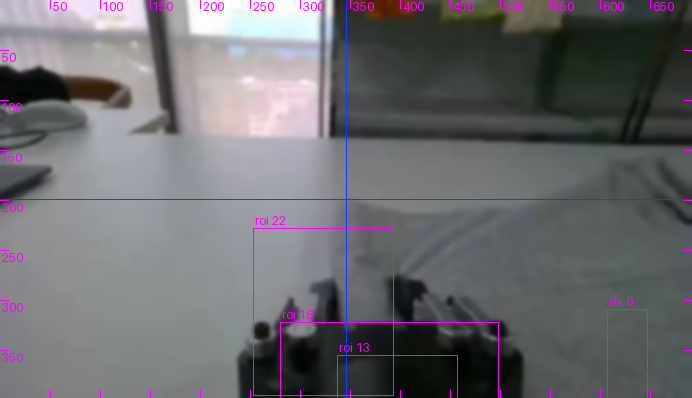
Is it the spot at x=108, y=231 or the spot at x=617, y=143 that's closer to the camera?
the spot at x=108, y=231
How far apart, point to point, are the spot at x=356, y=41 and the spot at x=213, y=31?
about 0.64 m
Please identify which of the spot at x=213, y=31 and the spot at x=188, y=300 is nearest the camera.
the spot at x=188, y=300
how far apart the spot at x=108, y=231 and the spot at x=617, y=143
about 1.41 m
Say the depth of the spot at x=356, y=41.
about 1.38 m
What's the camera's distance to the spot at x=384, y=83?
about 1.46 m
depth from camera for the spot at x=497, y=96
about 1.53 m
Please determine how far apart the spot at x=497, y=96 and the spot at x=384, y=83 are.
about 0.50 m
